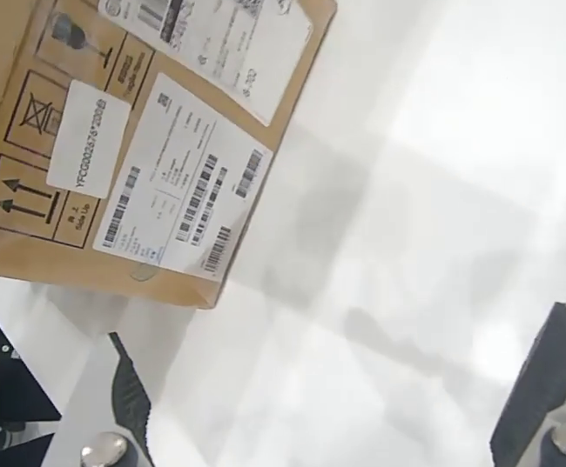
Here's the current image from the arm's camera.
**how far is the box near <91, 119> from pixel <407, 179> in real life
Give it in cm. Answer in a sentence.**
distance from pixel <407, 179> to the box near <91, 119> is roughly 16.8cm

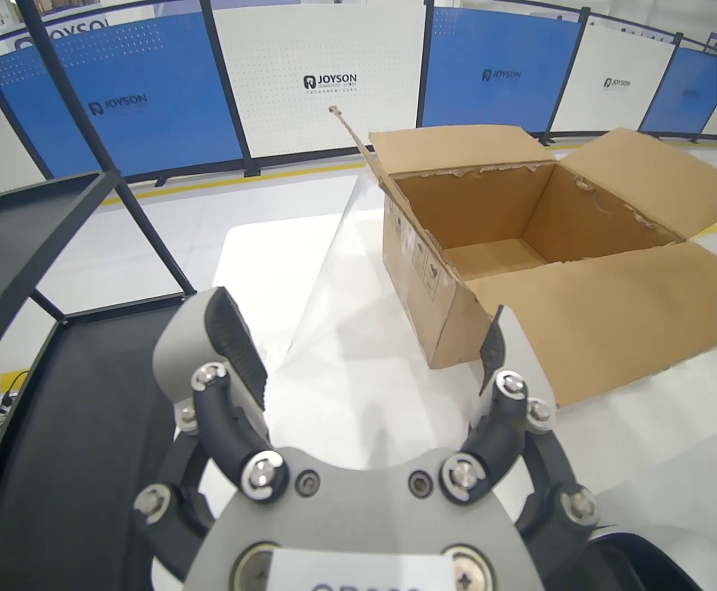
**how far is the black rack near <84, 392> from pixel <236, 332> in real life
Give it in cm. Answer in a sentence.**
distance from pixel <236, 332> to the black rack near <84, 392> is roughly 75.3cm

